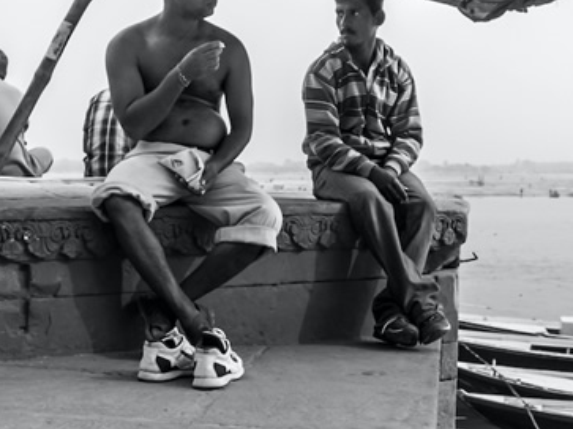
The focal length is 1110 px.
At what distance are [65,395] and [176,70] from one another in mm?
1456

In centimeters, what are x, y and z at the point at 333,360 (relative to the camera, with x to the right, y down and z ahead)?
(22, 68, 517)

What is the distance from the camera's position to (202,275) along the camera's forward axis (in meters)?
5.15

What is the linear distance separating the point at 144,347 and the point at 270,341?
98 cm

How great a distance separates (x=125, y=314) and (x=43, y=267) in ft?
1.62

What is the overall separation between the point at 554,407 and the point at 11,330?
1371 cm

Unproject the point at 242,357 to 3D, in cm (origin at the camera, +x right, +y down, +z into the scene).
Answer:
(-21, 67, 518)

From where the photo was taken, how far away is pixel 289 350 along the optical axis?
539 cm

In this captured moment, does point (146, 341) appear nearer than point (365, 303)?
Yes

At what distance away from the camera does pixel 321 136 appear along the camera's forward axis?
226 inches

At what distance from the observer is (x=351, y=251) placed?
5.70 meters

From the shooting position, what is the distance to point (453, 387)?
629 centimetres

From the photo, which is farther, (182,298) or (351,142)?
(351,142)

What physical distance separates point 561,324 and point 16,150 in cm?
1851

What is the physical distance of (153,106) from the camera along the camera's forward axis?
191 inches

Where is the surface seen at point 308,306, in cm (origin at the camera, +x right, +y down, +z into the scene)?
(11, 47, 567)

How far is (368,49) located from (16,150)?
3619mm

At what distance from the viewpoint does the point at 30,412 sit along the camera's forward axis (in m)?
3.93

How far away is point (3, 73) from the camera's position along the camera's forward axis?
29.6ft

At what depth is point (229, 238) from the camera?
200 inches
